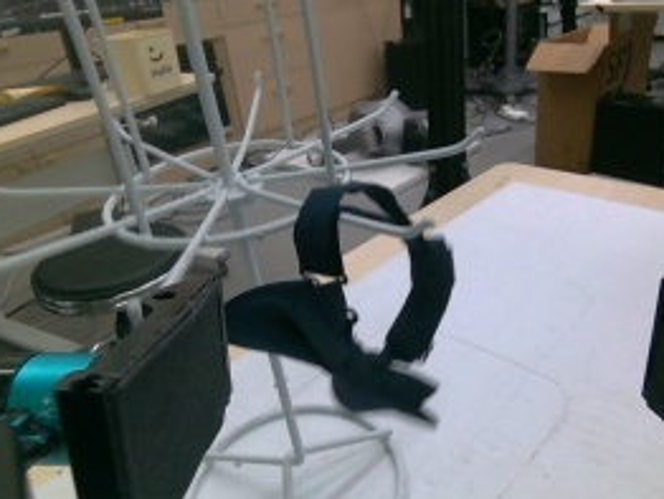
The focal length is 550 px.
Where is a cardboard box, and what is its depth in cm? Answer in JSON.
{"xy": [145, 54], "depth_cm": 138.9}
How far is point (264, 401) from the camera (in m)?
0.41
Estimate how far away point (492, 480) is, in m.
0.34
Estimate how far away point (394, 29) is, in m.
3.34
